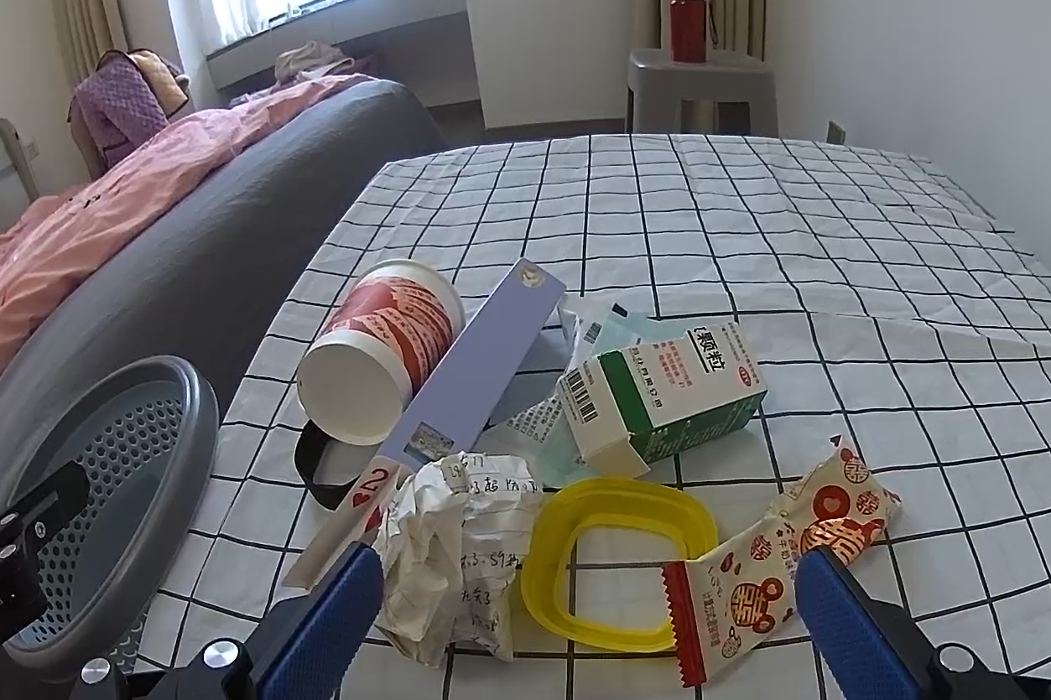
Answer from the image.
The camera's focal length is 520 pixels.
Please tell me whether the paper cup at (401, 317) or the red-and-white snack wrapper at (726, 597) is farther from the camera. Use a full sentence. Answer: Between the red-and-white snack wrapper at (726, 597) and the paper cup at (401, 317), the one that lies farther from the camera is the paper cup.
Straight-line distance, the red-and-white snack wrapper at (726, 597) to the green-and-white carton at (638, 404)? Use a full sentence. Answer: As the crow flies, the red-and-white snack wrapper at (726, 597) to the green-and-white carton at (638, 404) is 81 millimeters.
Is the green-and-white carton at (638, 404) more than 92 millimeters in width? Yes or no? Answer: no
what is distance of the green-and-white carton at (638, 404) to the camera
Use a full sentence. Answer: The camera sees the green-and-white carton at (638, 404) at a depth of 202 millimeters.
